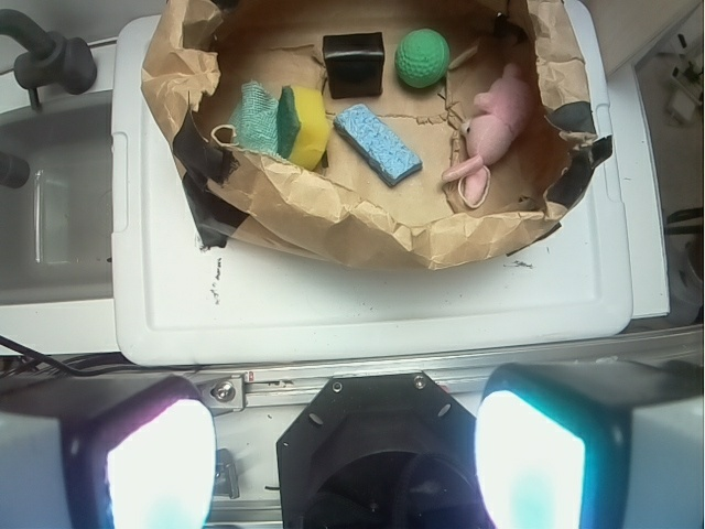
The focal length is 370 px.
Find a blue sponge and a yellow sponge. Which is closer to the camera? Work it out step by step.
Blue sponge: pixel (378, 144), depth ≈ 27.8 cm
Yellow sponge: pixel (305, 123), depth ≈ 24.9 cm
Compare the depths: 24.9 < 27.8
Closer: yellow sponge
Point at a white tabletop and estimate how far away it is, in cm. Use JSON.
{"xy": [365, 299], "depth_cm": 29.5}
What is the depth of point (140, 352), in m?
0.298
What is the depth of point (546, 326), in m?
0.290
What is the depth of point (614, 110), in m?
0.295
